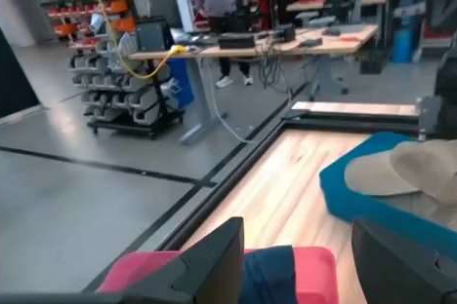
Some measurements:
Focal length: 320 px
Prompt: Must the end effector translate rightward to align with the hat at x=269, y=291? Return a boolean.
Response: false

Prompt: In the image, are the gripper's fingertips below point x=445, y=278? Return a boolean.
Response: false

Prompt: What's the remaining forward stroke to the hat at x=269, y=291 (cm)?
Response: 15.7 centimetres

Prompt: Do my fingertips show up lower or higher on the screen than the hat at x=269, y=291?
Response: higher

